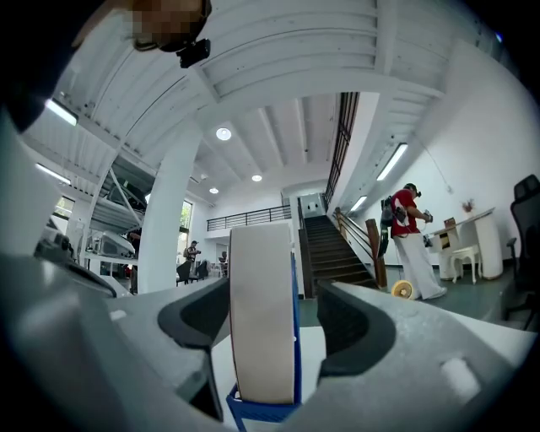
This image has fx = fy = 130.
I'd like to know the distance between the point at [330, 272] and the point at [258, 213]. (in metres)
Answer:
5.504 m
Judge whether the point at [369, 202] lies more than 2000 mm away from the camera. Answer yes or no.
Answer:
Yes
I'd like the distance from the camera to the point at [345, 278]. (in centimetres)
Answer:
223.4 cm
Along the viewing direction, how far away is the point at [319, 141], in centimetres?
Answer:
588.8 cm
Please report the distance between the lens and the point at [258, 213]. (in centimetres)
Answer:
741.6 cm
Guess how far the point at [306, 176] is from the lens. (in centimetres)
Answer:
731.9 cm
